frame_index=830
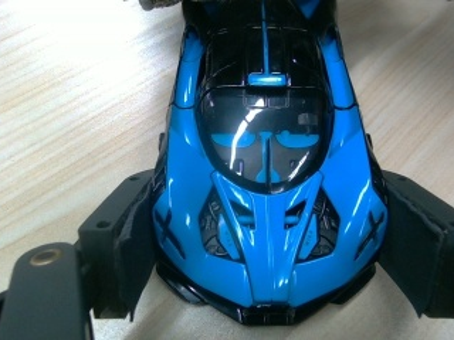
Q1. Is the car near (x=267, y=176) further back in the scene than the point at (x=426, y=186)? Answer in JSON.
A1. {"value": false}

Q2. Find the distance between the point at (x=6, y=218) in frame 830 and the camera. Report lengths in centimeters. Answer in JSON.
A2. {"value_cm": 10.9}

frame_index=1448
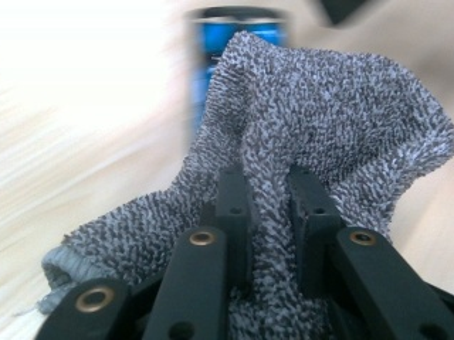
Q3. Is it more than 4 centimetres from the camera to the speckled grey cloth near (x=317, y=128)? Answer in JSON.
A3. {"value": true}

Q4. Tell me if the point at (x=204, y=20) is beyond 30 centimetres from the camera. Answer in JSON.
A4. {"value": false}

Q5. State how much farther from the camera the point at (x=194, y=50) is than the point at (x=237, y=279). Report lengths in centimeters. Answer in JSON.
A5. {"value_cm": 17.3}

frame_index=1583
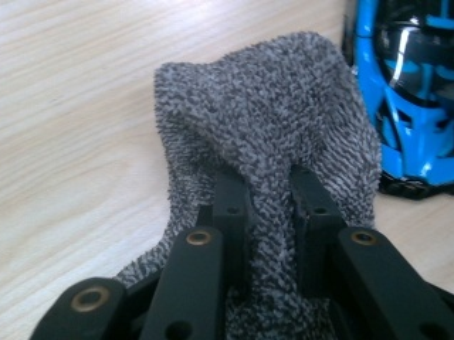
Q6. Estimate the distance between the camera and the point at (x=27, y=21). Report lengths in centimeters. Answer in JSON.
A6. {"value_cm": 17.2}

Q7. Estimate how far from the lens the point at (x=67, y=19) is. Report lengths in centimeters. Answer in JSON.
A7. {"value_cm": 17.2}

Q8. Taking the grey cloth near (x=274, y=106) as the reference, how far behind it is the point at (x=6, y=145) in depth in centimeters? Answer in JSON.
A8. {"value_cm": 5.7}

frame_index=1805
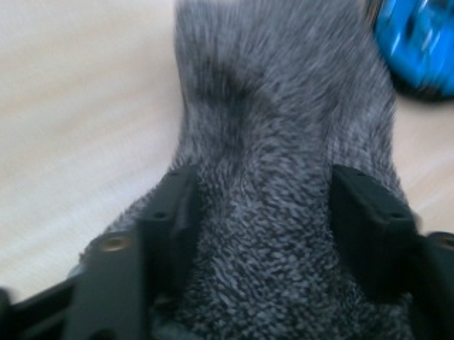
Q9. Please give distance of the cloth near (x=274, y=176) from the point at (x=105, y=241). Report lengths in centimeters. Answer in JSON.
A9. {"value_cm": 4.9}

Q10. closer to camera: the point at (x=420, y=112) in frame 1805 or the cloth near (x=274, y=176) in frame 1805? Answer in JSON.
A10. {"value": "cloth near (x=274, y=176) in frame 1805"}

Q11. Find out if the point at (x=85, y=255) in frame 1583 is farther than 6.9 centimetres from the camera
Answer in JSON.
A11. {"value": true}

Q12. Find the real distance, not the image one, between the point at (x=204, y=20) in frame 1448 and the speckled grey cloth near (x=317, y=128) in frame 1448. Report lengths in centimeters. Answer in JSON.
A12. {"value_cm": 16.5}

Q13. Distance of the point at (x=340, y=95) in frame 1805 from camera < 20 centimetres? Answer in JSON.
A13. {"value": true}

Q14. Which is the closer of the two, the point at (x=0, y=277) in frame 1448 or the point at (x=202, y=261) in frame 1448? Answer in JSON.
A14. {"value": "point at (x=202, y=261) in frame 1448"}

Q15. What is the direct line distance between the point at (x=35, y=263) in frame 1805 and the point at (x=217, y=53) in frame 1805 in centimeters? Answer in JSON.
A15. {"value_cm": 10.5}

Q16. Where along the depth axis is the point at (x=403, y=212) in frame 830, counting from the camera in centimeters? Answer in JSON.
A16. {"value_cm": 7.2}

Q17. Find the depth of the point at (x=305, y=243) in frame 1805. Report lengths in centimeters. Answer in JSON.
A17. {"value_cm": 8.8}

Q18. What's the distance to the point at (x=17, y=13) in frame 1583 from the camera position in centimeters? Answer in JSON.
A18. {"value_cm": 17.4}

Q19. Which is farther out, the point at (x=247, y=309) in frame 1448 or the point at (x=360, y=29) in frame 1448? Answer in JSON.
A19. {"value": "point at (x=360, y=29) in frame 1448"}

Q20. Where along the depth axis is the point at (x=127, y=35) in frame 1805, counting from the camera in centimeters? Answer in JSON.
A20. {"value_cm": 15.4}

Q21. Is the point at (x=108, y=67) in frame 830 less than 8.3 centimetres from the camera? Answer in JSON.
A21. {"value": false}

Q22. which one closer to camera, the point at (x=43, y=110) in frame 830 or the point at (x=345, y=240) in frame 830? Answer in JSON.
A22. {"value": "point at (x=345, y=240) in frame 830"}

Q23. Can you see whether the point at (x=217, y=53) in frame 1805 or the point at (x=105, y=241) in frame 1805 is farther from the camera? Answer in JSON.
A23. {"value": "point at (x=217, y=53) in frame 1805"}

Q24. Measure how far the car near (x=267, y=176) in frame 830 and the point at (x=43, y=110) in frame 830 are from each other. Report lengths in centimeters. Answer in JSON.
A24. {"value_cm": 10.8}

